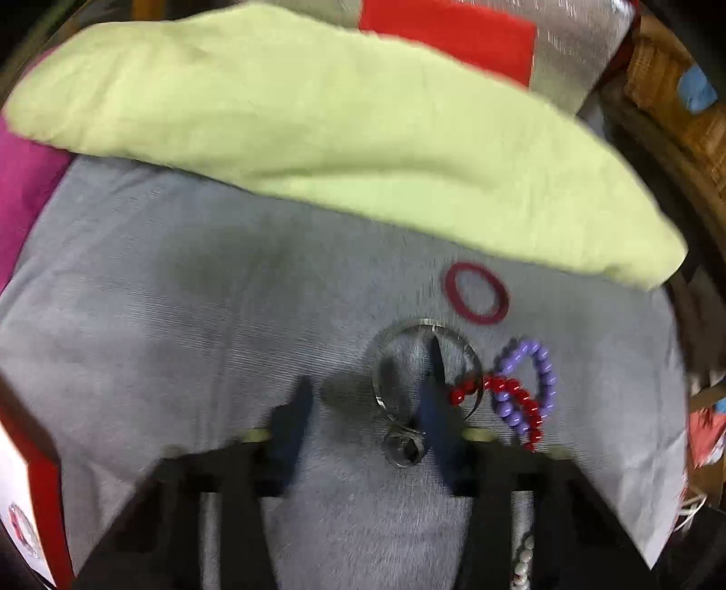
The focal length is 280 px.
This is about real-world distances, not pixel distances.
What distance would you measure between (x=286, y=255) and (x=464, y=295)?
0.391 feet

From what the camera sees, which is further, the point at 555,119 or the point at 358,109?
the point at 555,119

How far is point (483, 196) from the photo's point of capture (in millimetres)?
190

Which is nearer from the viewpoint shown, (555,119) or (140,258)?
(140,258)

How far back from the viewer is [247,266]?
0.529 feet

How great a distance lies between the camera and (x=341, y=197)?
0.616ft

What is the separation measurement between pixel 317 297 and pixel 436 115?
0.15 metres

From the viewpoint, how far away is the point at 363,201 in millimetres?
189

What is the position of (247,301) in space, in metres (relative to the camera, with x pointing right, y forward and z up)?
(-0.067, 0.152, 0.006)

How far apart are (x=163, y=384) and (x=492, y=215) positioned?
0.25m

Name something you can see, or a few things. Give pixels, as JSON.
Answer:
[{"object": "small ring attached", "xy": [404, 447]}]

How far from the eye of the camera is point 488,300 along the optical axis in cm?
18.1

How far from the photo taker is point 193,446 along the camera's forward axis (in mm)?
112

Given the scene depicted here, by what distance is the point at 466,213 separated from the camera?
0.19 metres

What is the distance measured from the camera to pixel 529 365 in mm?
163

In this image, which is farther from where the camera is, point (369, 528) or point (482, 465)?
point (369, 528)

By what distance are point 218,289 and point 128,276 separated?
0.250 ft

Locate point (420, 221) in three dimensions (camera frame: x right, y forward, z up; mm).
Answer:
(42, 195, 67)
